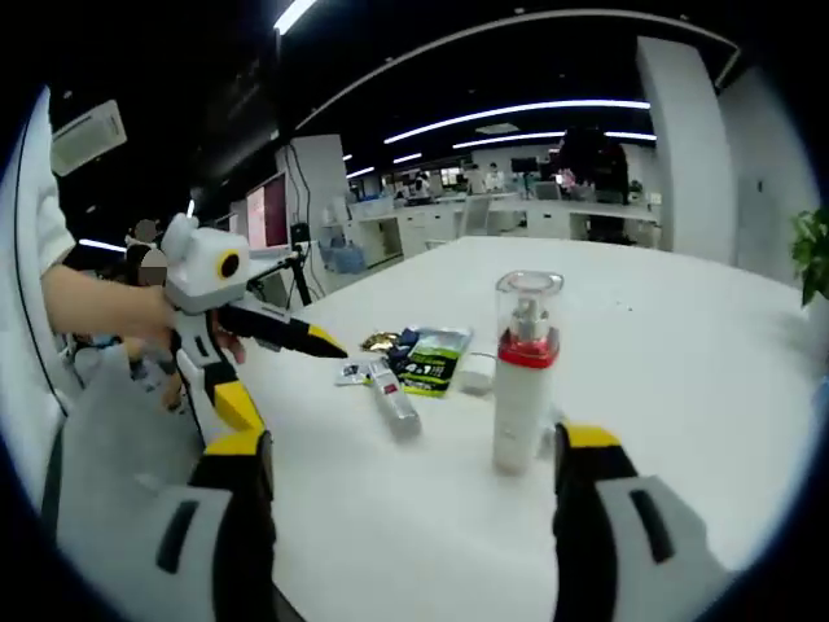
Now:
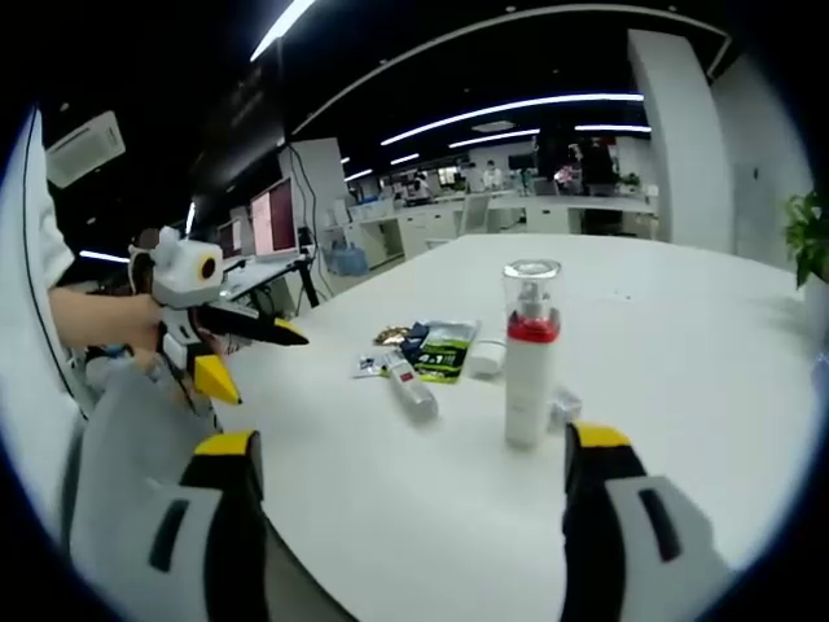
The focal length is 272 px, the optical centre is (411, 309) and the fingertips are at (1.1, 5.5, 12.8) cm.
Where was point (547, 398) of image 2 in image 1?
[540, 423]
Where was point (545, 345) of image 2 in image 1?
[541, 370]
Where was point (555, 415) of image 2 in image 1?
[547, 439]
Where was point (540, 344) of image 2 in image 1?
[535, 369]
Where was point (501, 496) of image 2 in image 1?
[485, 525]
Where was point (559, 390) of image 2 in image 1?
[553, 413]
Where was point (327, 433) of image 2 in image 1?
[305, 445]
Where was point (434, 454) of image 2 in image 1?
[418, 474]
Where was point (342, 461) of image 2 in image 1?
[318, 476]
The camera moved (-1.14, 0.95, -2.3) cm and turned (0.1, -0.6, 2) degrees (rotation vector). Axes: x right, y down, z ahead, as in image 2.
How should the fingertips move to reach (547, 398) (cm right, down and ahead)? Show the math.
Same point in image 1: (540, 423)
Lens distortion: too large to triangulate
Depth by eye ≈ 19.0 cm
Right of the camera ≈ 10.8 cm
Down from the camera ≈ 7.1 cm
Offset = (right, down, depth) - fingertips = (10.8, 7.1, 19.0) - (1.1, 5.5, 12.8) = (9.7, 1.6, 6.2) cm
Would closing now pinch that exact spot? no
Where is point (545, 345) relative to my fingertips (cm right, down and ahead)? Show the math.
Same point in image 1: (541, 370)
Lens distortion: too large to triangulate
Depth by eye ≈ 16.8 cm
Right of the camera ≈ 9.1 cm
Down from the camera ≈ 2.4 cm
Offset = (right, down, depth) - fingertips = (9.1, 2.4, 16.8) - (1.1, 5.5, 12.8) = (8.0, -3.1, 4.0) cm
Would closing now pinch that exact spot? no
